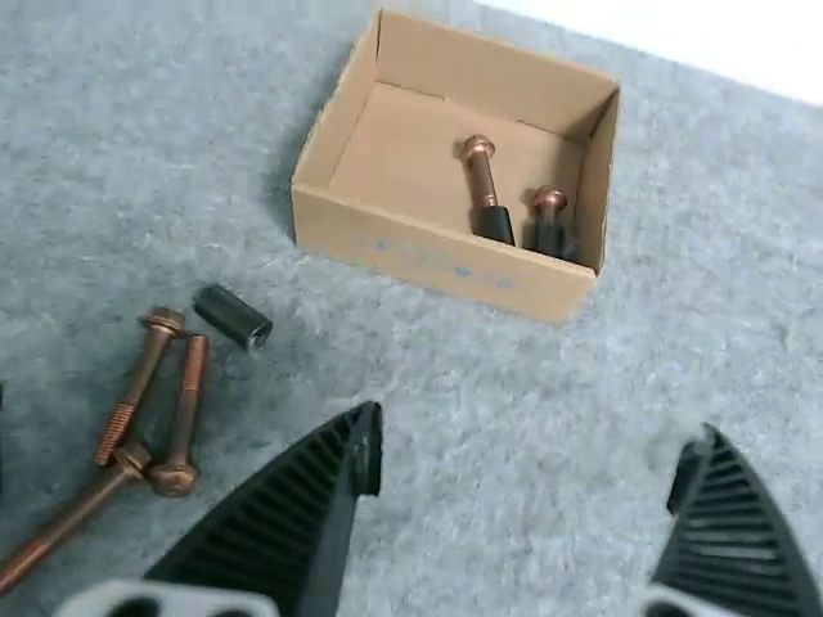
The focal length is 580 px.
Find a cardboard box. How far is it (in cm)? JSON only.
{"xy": [425, 251], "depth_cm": 29.1}
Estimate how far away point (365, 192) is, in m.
0.342
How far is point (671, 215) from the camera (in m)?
0.373
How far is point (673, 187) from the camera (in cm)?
38.5
